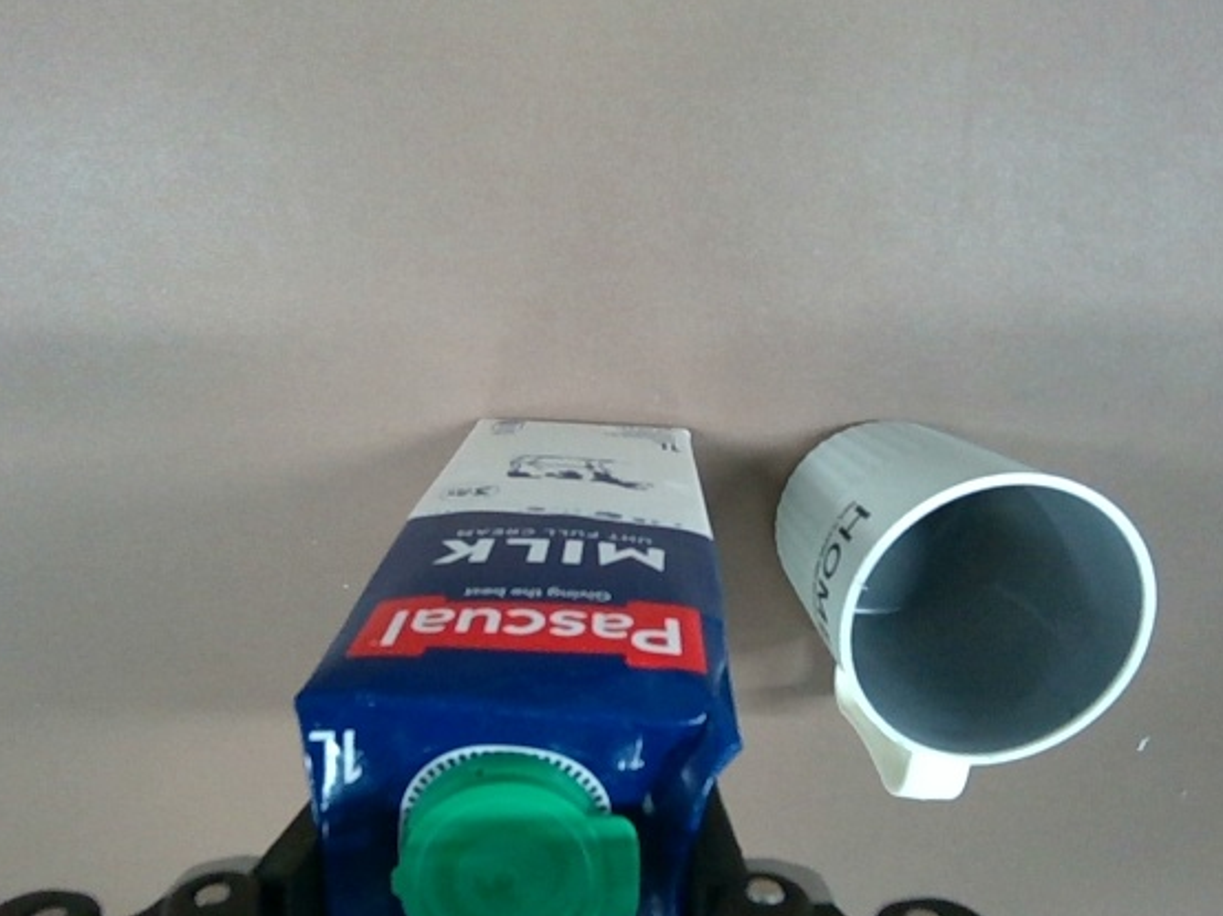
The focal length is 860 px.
The maximum extent of the cup is roughly 11.2 centimeters.
Width-wise, the cup comes in at 7.7 centimeters.
